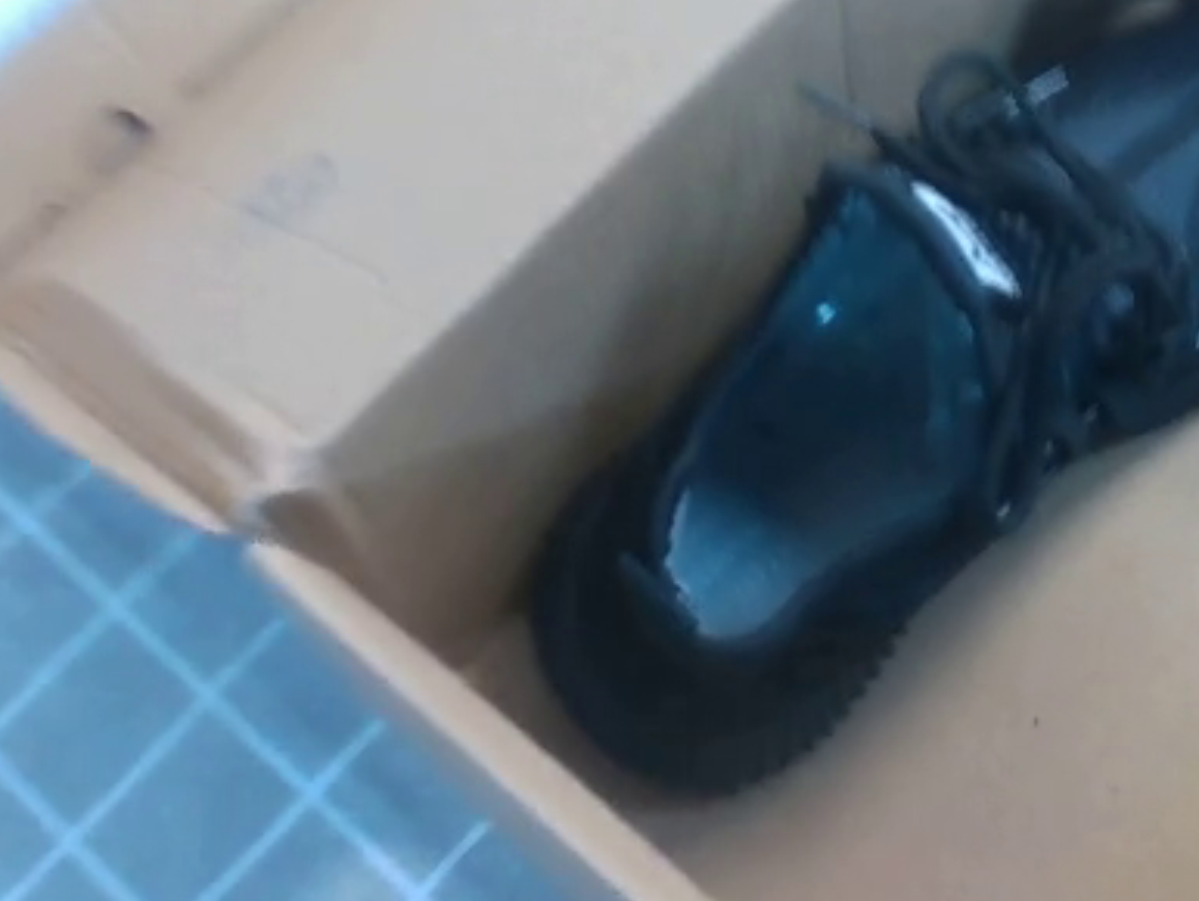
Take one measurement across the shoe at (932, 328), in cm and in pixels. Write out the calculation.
True size ≈ 9.1 cm
Endpoints: (817, 191), (1055, 473)
Apparent size = √((1055 − 817)² + (473 − 191)²) = 369 px
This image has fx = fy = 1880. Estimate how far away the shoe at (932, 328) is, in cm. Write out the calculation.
Distance from the camera = focal length × true size / apparent size = 1880 × 9.1 / 369 = 46.4 cm
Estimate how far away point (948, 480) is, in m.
0.45
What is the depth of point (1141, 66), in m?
0.49
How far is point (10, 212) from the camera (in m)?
0.48
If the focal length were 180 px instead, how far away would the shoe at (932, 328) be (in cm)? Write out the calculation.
Distance from the camera = focal length × true size / apparent size = 180 × 9.1 / 369 = 4.4 cm
